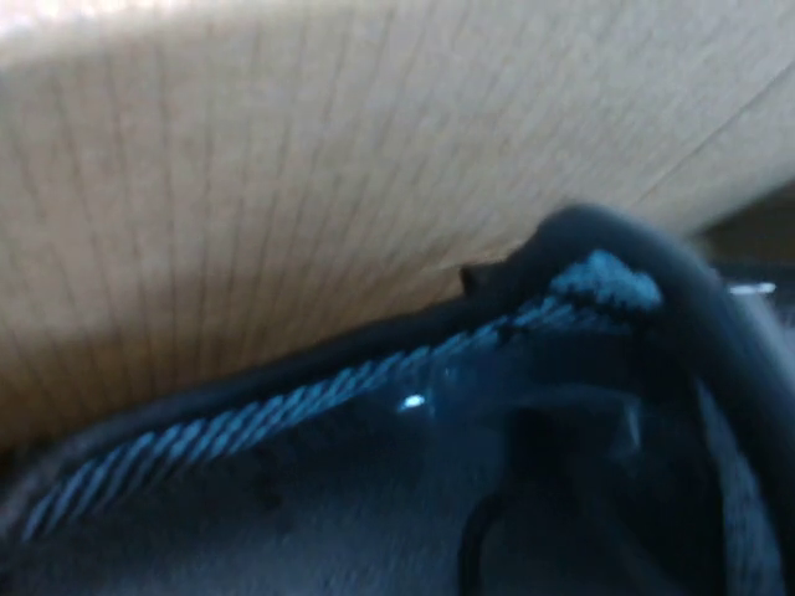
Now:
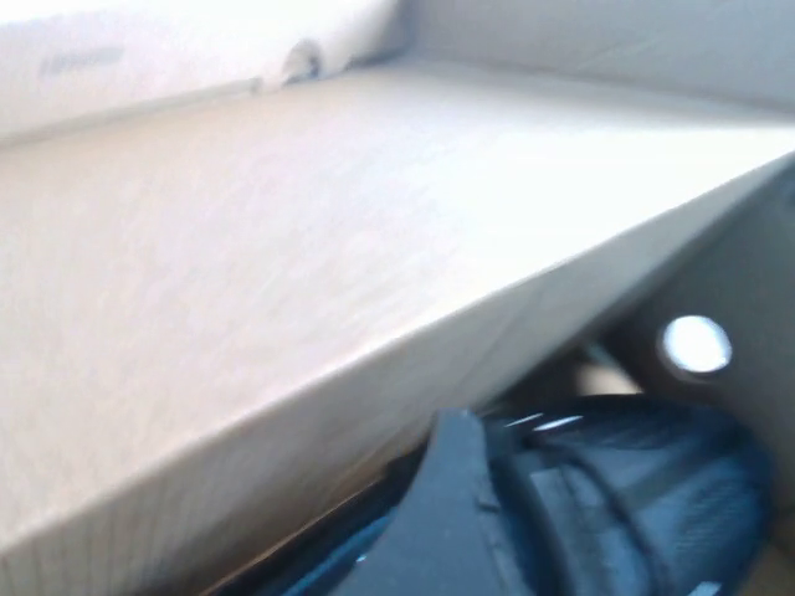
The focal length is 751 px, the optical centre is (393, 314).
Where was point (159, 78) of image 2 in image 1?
out of view
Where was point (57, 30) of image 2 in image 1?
out of view
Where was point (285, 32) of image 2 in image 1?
out of view
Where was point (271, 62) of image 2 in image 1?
out of view
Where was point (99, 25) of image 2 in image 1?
out of view
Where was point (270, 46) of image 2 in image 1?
out of view
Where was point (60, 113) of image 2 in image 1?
out of view
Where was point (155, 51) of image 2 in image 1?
out of view
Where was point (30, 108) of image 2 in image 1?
out of view
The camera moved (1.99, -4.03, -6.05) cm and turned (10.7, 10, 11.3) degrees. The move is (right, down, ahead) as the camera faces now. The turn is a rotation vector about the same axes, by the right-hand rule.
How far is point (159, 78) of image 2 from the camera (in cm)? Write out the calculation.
In image 1: out of view, so can't triangulate
Depth by eye: about 31.3 cm
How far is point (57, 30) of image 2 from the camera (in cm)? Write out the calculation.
In image 1: out of view, so can't triangulate
Depth by eye: about 27.8 cm
